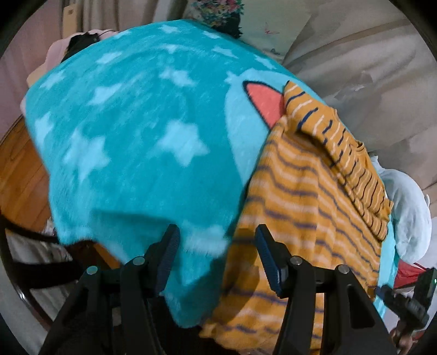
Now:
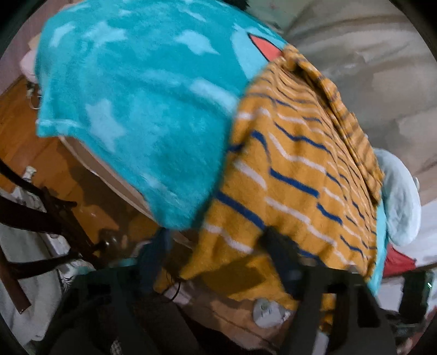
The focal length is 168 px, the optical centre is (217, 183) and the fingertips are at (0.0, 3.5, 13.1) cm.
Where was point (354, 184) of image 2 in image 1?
[354, 237]
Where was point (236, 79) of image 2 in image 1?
[230, 192]
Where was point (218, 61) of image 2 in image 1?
[209, 165]
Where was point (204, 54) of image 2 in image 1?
[192, 161]
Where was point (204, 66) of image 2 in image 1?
[194, 186]
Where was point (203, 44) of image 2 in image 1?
[190, 140]
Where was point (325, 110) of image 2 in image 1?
[330, 170]
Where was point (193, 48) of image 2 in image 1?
[179, 154]
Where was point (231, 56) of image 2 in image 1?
[224, 146]
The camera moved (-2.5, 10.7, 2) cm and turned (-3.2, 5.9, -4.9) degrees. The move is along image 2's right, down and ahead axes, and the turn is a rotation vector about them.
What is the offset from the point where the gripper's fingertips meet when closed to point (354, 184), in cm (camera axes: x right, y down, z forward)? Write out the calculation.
In image 1: (354, 237)
Lens distortion: too large to triangulate
Depth by eye ≈ 19.5 cm
Right of the camera ≈ 20.9 cm
Down from the camera ≈ 0.0 cm
Offset = (right, down, depth) − fingertips = (20.9, 0.0, 19.5) − (0.0, 3.5, 13.1) = (20.9, -3.5, 6.4) cm
Would the fingertips close on that exact spot? no
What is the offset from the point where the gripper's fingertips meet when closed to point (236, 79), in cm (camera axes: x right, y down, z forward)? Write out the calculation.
In image 1: (230, 192)
Lens distortion: too large to triangulate
Depth by eye ≈ 15.1 cm
Right of the camera ≈ 2.0 cm
Down from the camera ≈ -10.9 cm
Offset = (right, down, depth) − fingertips = (2.0, -10.9, 15.1) − (0.0, 3.5, 13.1) = (2.0, -14.4, 2.0) cm
Would the fingertips close on that exact spot? no
